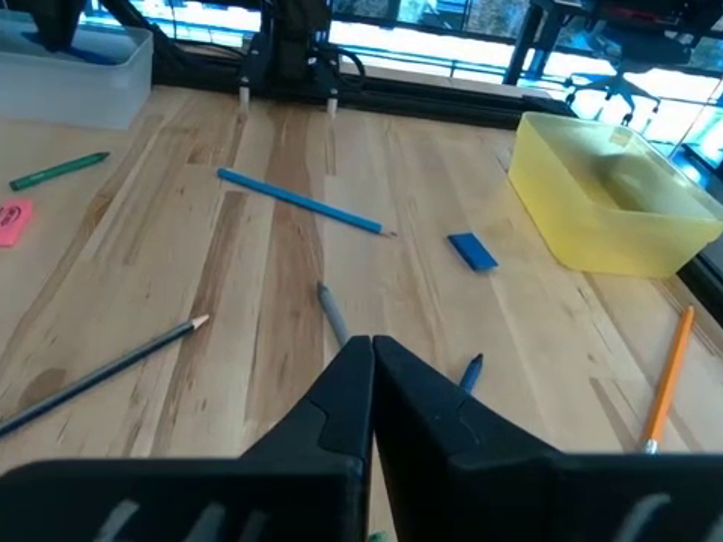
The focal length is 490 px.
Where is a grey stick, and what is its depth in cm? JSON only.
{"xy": [336, 318], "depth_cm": 33.2}
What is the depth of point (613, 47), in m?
3.03
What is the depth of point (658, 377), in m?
0.34
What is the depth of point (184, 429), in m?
0.26
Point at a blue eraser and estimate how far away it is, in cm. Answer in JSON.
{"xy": [466, 243], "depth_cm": 42.0}
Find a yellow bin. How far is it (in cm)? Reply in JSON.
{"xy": [627, 219], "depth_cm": 37.7}
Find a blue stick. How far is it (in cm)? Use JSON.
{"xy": [356, 220], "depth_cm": 42.6}
